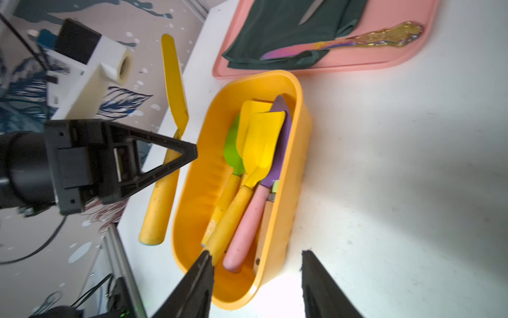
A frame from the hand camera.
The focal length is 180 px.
how much further does the gripper need to advance to be level with the ornate spoon seen at column 385, row 36
No need to be exact.
183 mm
How far does the ornate spoon seen at column 385, row 36 sit to either side of the jaws? No need to be exact.
right: 151 mm
up/down in my cam frame to face the ornate spoon seen at column 385, row 36
up
